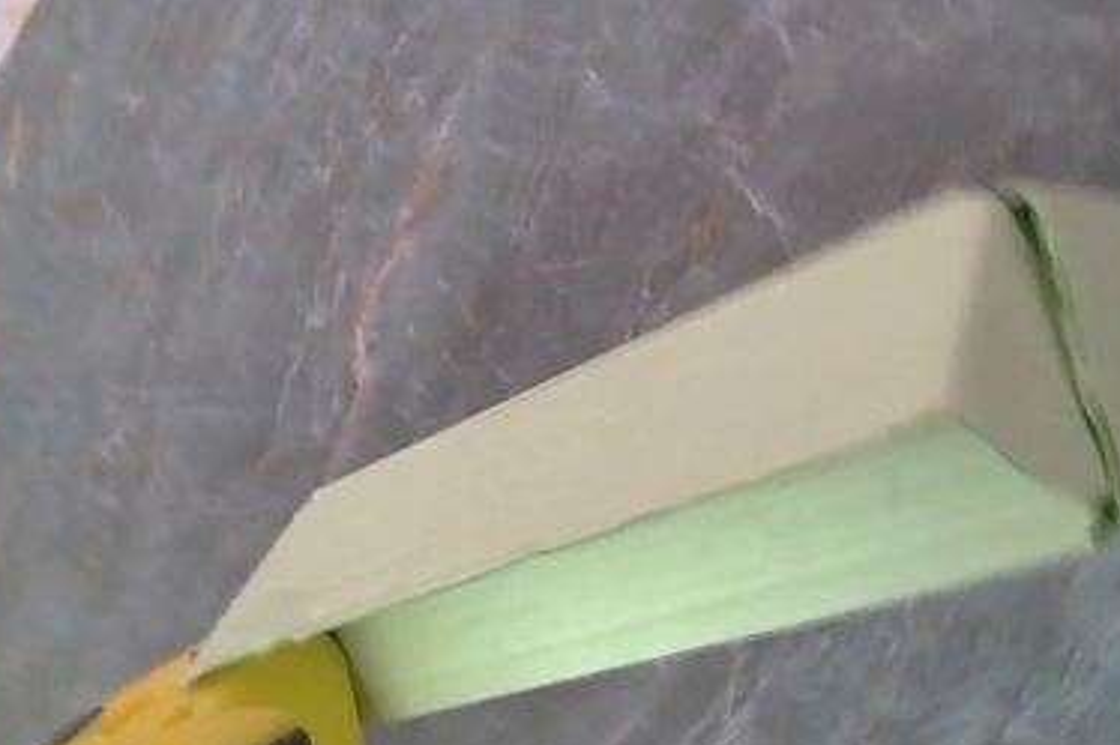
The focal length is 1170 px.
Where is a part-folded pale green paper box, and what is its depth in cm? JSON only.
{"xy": [1013, 369], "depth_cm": 12.1}
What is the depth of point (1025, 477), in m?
0.11
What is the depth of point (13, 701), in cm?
52.0
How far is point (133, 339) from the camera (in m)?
0.47
